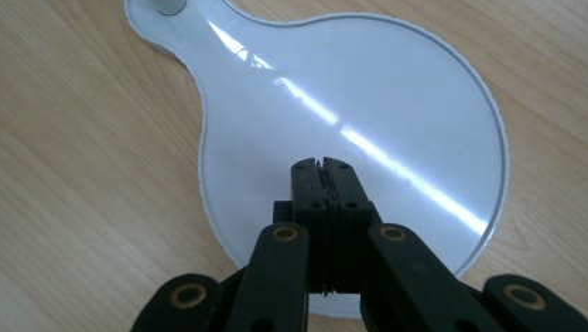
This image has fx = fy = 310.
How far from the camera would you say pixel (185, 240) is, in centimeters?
around 19.2 centimeters
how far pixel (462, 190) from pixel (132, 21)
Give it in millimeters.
around 217 millimeters
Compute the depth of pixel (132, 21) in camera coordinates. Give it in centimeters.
around 18.6 centimeters
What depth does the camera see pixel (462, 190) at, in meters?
around 0.167 meters
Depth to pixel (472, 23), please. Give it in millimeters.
around 179 millimeters
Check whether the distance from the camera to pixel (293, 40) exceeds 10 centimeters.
yes
